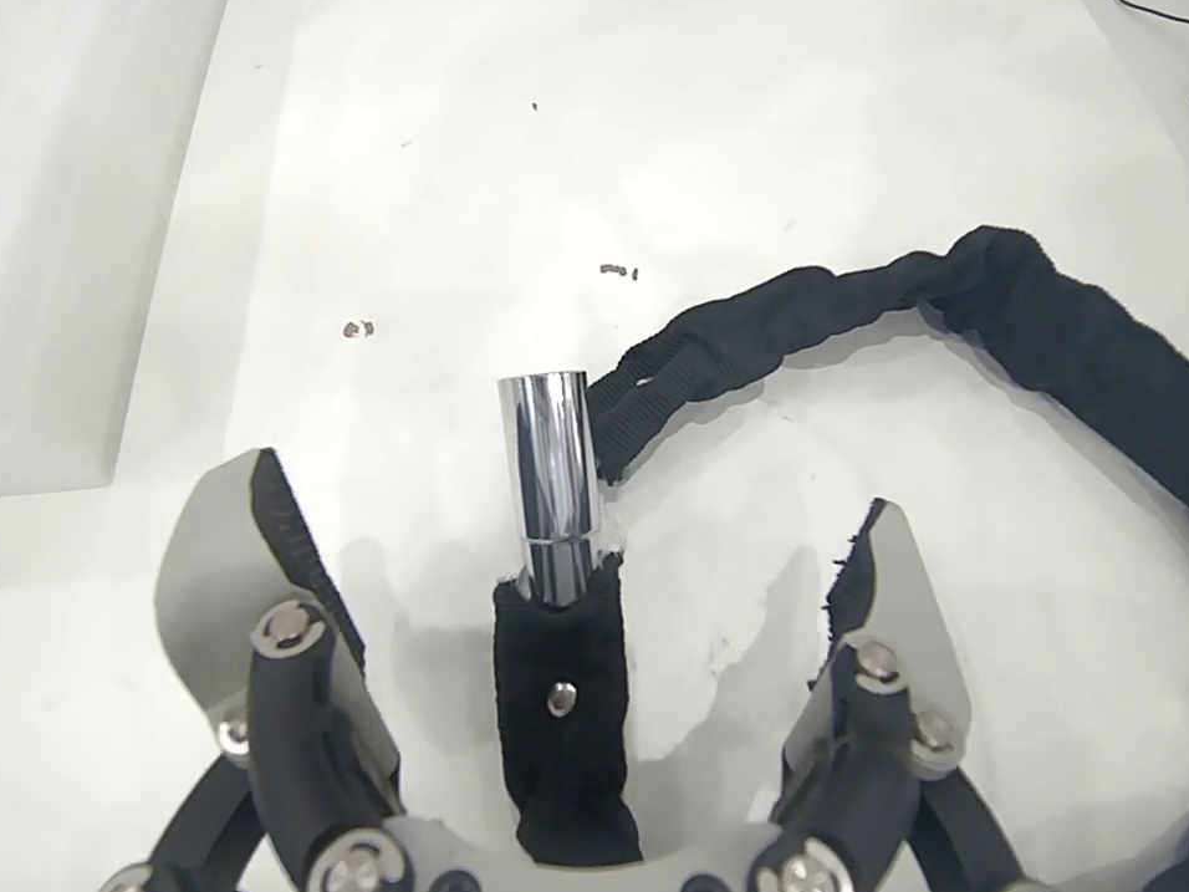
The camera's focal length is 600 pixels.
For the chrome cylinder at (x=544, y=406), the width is 1.7cm.
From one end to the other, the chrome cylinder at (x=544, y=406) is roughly 4.7cm.
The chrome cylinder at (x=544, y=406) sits 11.9cm from the camera.
